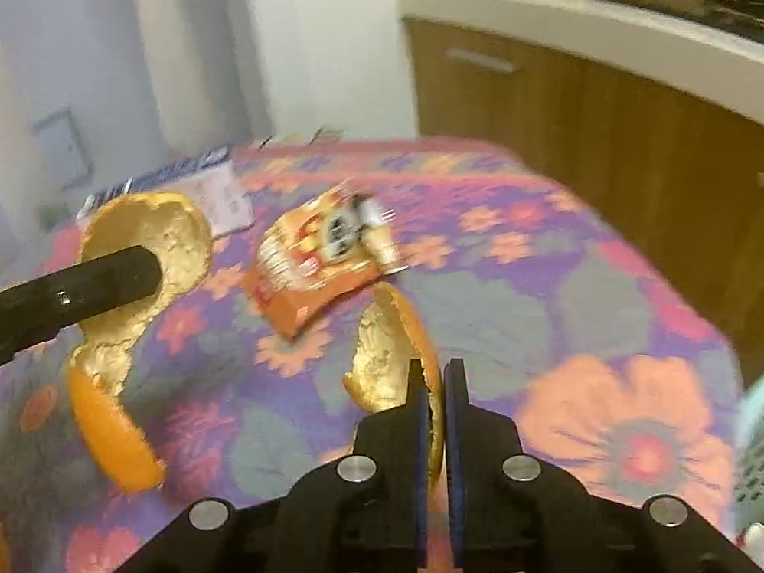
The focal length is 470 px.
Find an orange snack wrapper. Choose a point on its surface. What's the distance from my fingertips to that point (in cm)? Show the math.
Where the fingertips would meet: pixel (440, 393), depth ≈ 12.9 cm
Orange snack wrapper: pixel (330, 247), depth ≈ 27.5 cm
Ahead = object depth - fingertip depth = 27.5 - 12.9 = 14.6 cm
Right of the fingertips ≈ -6.4 cm
Down from the fingertips ≈ -4.6 cm
Straight-line distance = √(ahead² + right² + down²) = √(14.6² + (-6.4)² + (-4.6)²) = 16.6 cm
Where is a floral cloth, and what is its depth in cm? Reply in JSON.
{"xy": [573, 337], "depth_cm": 22.2}
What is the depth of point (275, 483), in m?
0.174
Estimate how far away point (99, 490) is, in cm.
16.6
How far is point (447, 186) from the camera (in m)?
0.346
